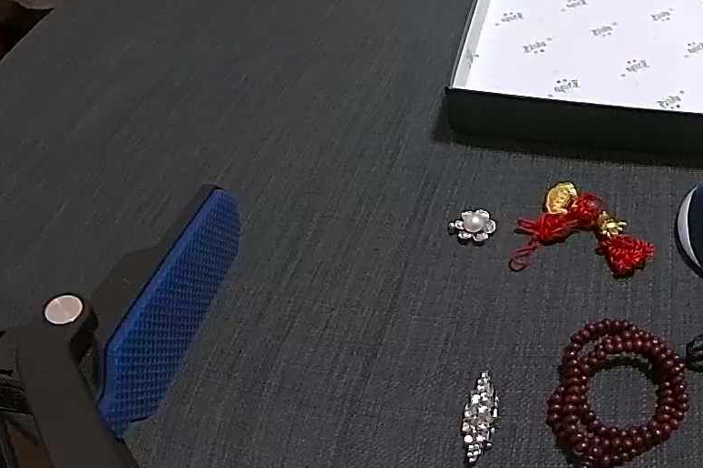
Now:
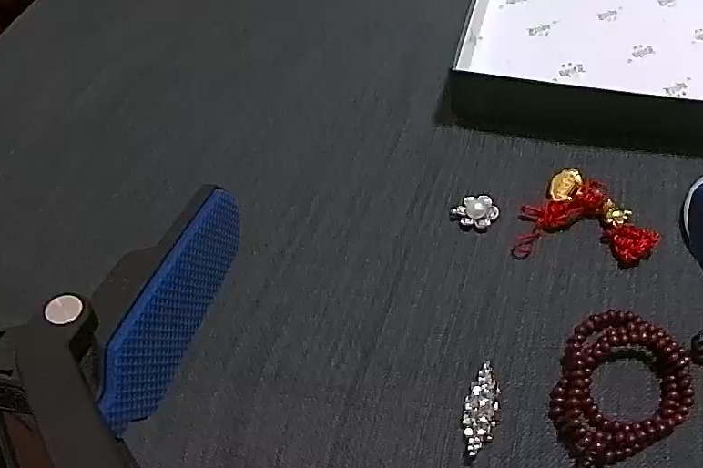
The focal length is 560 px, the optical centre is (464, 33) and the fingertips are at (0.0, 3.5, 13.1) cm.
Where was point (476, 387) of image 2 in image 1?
[475, 395]
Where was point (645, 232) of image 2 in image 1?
[639, 243]
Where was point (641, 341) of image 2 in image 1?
[636, 349]
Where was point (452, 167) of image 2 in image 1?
[449, 182]
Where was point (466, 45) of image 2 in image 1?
[463, 62]
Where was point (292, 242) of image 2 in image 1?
[294, 257]
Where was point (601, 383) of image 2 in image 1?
[597, 390]
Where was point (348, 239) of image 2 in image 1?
[348, 254]
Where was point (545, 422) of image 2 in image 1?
[544, 428]
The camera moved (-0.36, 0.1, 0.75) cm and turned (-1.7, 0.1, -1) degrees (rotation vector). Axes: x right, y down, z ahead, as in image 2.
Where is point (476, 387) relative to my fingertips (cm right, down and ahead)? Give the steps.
Match in image 1: (475, 395)
Lens distortion: too large to triangulate
Depth ≈ 20.5 cm
Right of the camera ≈ 0.5 cm
Down from the camera ≈ 15.1 cm
Offset = (right, down, depth) − fingertips = (0.5, 15.1, 20.5) − (0.0, 3.5, 13.1) = (0.5, 11.6, 7.4) cm
Would closing now pinch that exact spot? no
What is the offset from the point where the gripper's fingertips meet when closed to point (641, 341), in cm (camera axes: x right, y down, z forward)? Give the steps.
Match in image 1: (636, 349)
Lens distortion: too large to triangulate
Depth ≈ 21.3 cm
Right of the camera ≈ 7.9 cm
Down from the camera ≈ 13.7 cm
Offset = (right, down, depth) − fingertips = (7.9, 13.7, 21.3) − (0.0, 3.5, 13.1) = (7.9, 10.2, 8.2) cm
Would closing now pinch that exact spot? no
